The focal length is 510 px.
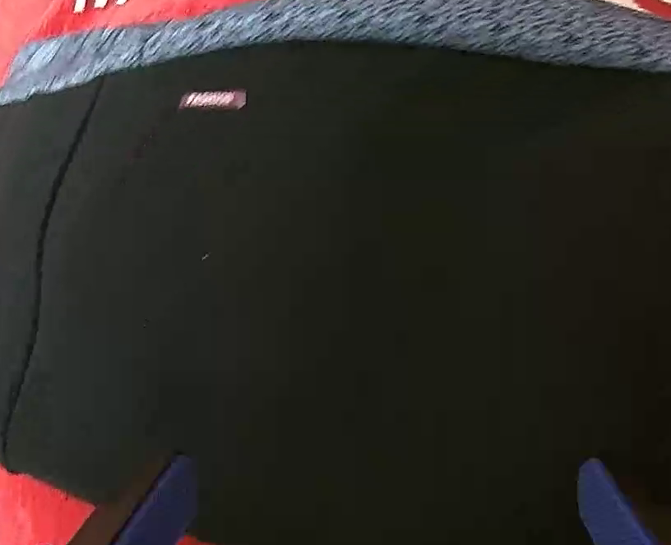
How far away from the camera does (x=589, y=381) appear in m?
0.122

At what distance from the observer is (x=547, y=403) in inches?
4.87

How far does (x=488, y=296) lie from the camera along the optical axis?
135 mm

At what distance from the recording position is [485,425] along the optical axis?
12.6 cm

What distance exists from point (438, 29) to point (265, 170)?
73 mm

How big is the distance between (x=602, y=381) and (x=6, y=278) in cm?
21.6

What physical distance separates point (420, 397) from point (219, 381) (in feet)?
0.191

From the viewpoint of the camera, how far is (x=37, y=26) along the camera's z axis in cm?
25.8

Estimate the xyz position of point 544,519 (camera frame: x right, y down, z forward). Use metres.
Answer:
(0.055, 0.065, 0.116)

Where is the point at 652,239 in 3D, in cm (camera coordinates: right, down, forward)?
(9.1, -1.1, 12.7)

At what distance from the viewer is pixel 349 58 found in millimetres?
161

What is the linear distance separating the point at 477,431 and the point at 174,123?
0.468 feet

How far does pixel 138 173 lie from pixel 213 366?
7.6cm

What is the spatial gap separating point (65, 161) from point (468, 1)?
162 mm

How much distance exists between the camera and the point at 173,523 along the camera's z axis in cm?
9.4

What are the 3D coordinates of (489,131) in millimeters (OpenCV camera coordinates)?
(46, -44, 147)

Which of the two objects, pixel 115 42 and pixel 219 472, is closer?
pixel 219 472

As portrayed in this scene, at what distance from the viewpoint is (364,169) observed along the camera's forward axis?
0.494 ft

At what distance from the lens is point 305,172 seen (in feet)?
0.506

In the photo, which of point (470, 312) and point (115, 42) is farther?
point (115, 42)
